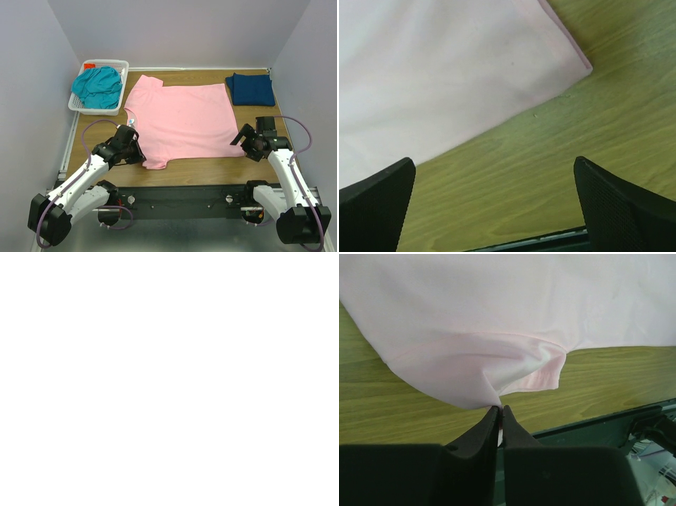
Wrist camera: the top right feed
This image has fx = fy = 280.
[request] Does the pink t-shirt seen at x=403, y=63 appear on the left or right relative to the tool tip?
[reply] left
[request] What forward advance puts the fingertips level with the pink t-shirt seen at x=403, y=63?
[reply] 11.8 cm
